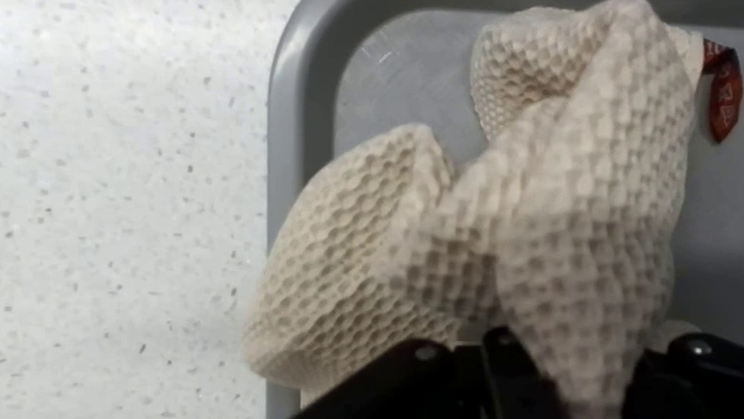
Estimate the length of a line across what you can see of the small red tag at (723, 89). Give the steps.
Real size ≈ 3.2 cm
Edges: (718, 44), (729, 133)
Apparent size = sqrt((729 - 718)^2 + (133 - 44)^2) = 90 px
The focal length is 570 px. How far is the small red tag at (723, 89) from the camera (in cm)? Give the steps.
Depth = focal length * real size / apparent size = 570 * 3.2 / 90 = 20.3 cm
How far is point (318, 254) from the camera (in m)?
0.149
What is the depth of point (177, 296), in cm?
21.1
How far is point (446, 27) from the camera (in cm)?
20.1
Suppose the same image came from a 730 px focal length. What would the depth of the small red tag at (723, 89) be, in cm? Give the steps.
Depth = focal length * real size / apparent size = 730 * 3.2 / 90 = 26.0 cm
